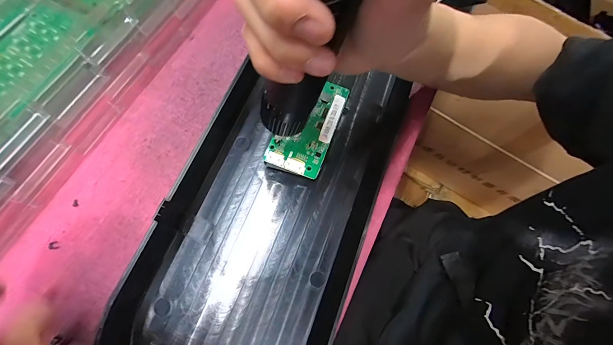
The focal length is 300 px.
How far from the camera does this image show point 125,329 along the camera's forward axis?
0.693 ft

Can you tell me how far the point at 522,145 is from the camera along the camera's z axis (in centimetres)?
58.3

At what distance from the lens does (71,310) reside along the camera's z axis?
217 millimetres

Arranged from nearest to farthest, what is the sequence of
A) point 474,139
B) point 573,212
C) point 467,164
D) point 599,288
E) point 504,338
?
point 599,288 < point 573,212 < point 504,338 < point 474,139 < point 467,164

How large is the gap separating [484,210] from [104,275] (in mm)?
903

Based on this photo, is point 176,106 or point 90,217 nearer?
point 90,217

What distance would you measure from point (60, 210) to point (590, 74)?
1.396ft

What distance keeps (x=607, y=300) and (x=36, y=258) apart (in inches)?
16.27

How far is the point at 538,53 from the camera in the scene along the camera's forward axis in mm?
256

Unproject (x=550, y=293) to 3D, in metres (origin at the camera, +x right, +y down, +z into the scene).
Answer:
(0.210, 0.104, 0.261)

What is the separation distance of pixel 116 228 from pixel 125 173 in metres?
0.046

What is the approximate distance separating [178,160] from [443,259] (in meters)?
0.343

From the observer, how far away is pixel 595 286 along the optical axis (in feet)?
0.736

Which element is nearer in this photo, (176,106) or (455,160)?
(176,106)

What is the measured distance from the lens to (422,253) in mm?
415

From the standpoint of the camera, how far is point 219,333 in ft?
0.714

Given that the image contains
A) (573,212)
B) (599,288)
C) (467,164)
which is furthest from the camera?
(467,164)

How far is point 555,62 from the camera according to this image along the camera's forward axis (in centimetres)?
25.9

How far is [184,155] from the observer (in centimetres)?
26.0

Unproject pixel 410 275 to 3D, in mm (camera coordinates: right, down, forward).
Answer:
(141, 140, 412)

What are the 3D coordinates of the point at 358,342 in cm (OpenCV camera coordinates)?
(6.8, 22.4, 40.1)

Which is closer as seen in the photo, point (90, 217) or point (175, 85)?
point (90, 217)
